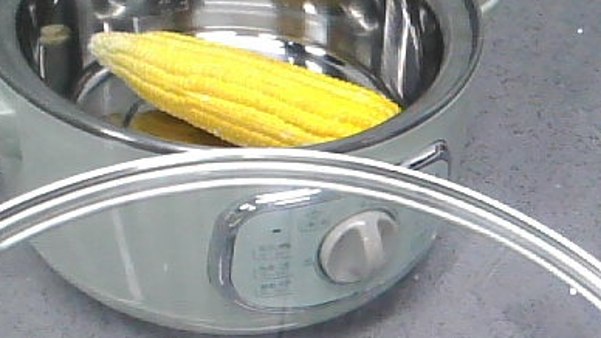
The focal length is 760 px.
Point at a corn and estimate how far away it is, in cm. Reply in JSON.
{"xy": [247, 98], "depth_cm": 39.3}
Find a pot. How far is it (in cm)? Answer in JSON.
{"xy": [381, 16], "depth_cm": 44.7}
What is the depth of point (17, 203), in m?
0.161
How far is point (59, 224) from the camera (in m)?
0.168
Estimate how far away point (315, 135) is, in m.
0.389
